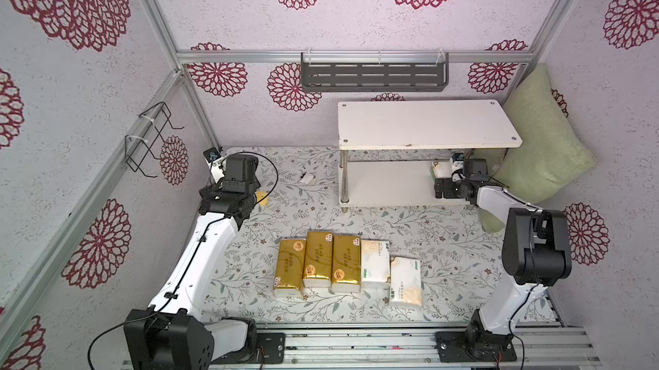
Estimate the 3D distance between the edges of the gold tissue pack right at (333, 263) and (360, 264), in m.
0.082
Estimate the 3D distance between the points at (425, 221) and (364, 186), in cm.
25.3
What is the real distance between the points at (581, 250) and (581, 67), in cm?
51.4
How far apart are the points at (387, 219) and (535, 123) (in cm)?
53.6
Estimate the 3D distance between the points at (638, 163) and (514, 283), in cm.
42.9
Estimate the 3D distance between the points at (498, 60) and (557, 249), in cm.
72.0
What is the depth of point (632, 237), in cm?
66.4
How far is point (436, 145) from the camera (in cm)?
76.5
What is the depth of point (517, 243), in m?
0.515
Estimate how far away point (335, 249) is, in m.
0.874
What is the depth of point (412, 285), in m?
0.809
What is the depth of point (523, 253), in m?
0.508
